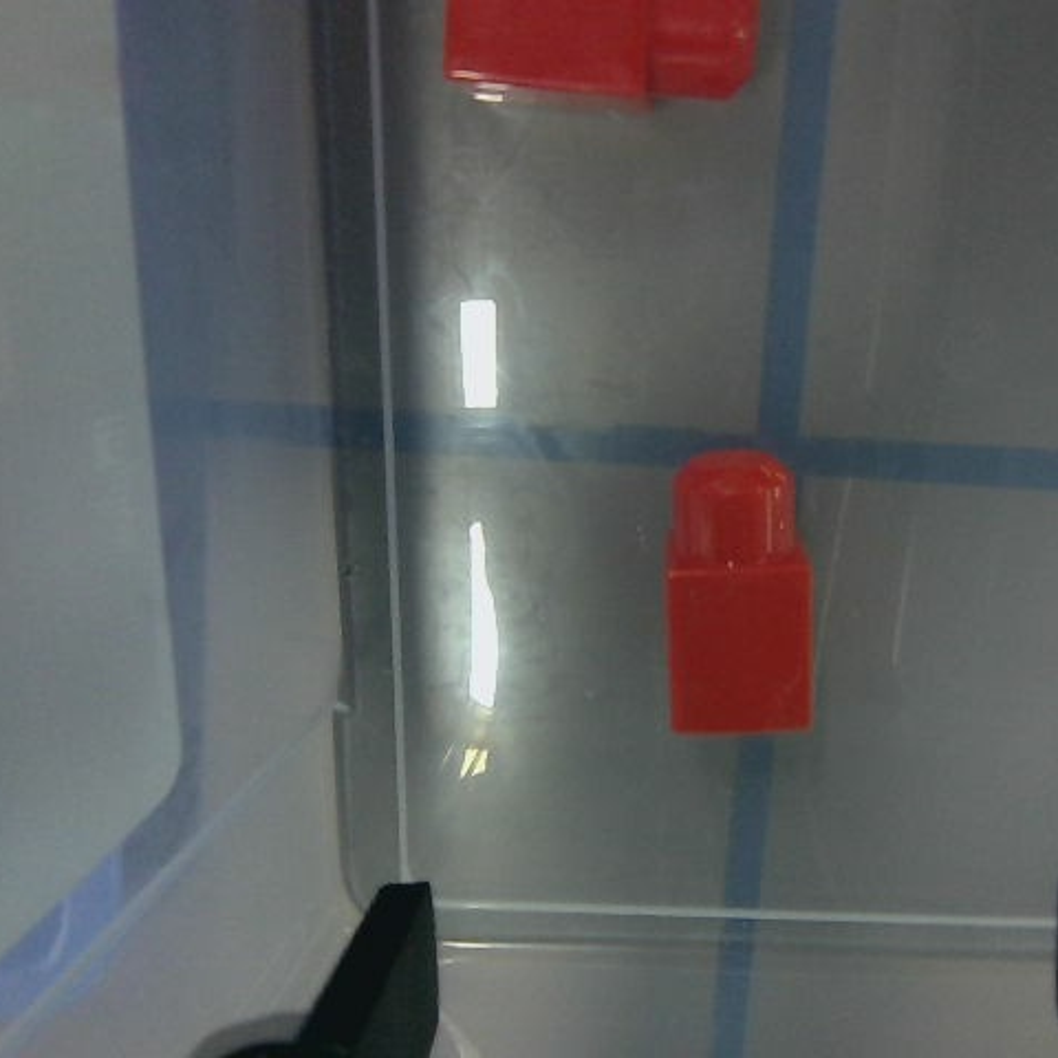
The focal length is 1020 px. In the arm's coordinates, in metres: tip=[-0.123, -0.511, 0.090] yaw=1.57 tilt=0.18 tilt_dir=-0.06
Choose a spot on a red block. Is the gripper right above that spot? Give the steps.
Red block: at (739, 596)
Going straight down, the gripper lands at: (719, 702)
Gap right in the picture ≈ 0.004 m
Gap up in the picture ≈ 0.025 m
Picture right, in the arm's axes = (cos(yaw), sin(yaw)) = (cos(1.57), sin(1.57)) = (0.001, 1.000)
Picture up, in the arm's axes = (-sin(yaw), cos(yaw)) = (-1.000, 0.001)
Move = gap right * picture right + gap up * picture up = 0.004 * (0.001, 1.000) + 0.025 * (-1.000, 0.001) = (-0.025, 0.004) m
Goal = tip + move = (-0.123, -0.511) + (-0.025, 0.004) = (-0.148, -0.507) m
Length of the move = sqrt((-0.025)^2 + 0.004^2) = 0.025 m
Lined up (within 0.02 m)? 0.025 >= 0.02, so no
